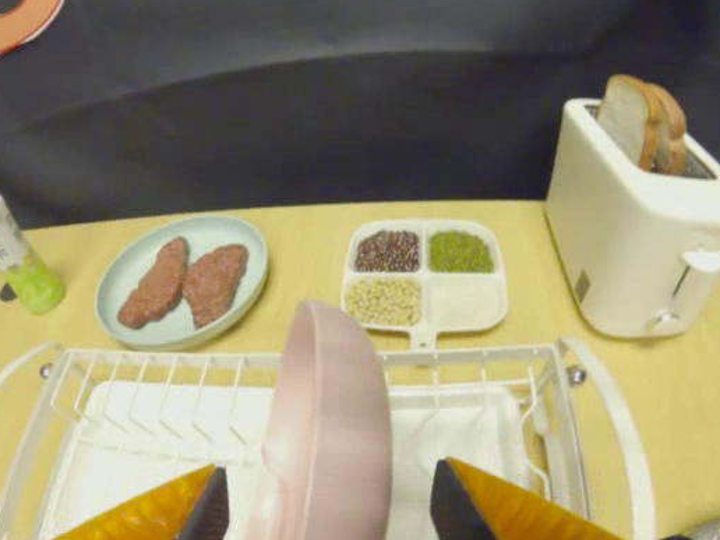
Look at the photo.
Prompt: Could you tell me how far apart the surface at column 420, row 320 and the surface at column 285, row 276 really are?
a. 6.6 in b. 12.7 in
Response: a.

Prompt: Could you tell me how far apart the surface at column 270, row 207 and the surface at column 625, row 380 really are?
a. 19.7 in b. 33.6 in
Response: a.

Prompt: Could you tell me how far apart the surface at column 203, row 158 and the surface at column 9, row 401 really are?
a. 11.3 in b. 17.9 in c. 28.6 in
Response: b.

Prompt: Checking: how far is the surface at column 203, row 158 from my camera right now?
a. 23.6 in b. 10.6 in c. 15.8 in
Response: a.

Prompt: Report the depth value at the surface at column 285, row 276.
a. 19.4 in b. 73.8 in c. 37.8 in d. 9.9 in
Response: a.

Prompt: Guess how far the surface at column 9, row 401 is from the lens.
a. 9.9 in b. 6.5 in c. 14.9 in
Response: c.

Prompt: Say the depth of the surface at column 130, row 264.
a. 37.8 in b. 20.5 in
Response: b.

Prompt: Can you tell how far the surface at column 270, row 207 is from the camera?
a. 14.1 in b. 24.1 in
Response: b.

